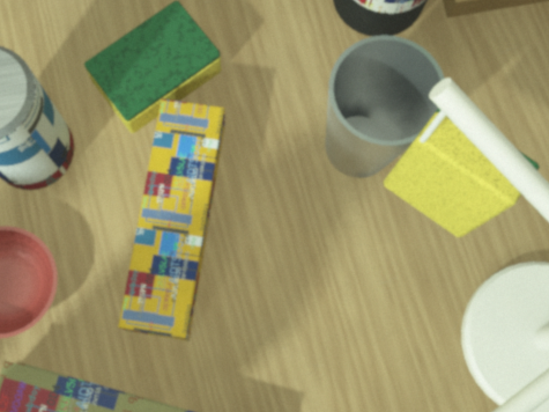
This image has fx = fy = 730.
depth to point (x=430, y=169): 0.41 m.
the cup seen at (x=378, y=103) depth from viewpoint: 0.55 m.
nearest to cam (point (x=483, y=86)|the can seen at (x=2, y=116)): The can seen at (x=2, y=116).
